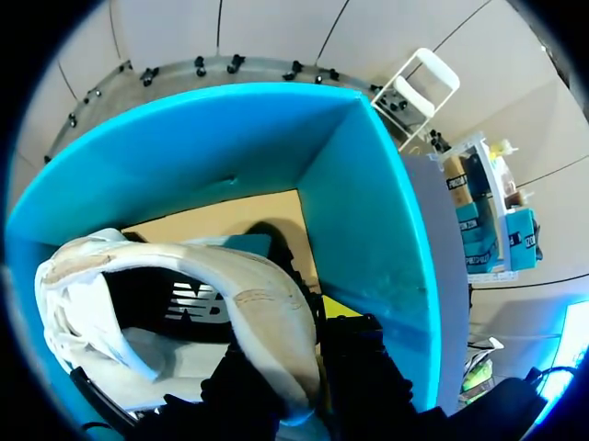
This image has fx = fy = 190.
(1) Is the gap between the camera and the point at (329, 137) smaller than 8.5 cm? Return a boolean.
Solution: false
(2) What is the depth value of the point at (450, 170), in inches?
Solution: 34.3 in
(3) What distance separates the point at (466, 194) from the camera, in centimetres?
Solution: 81.4 cm
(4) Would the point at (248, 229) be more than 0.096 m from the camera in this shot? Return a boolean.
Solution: true
